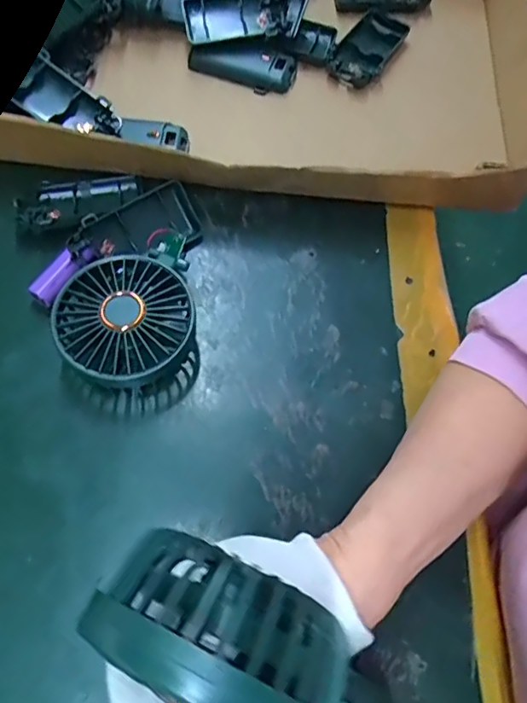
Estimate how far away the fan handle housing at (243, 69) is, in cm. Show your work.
Endpoints: (192, 47), (294, 81)
Real size ≈ 9.6 cm
Size in pixels = √((294 - 192)² + (81 - 47)²) = 108 px
Focal length ≈ 520 px
Depth = focal length · real size / size in pixels = 520 · 9.6 / 108 = 46.2 cm
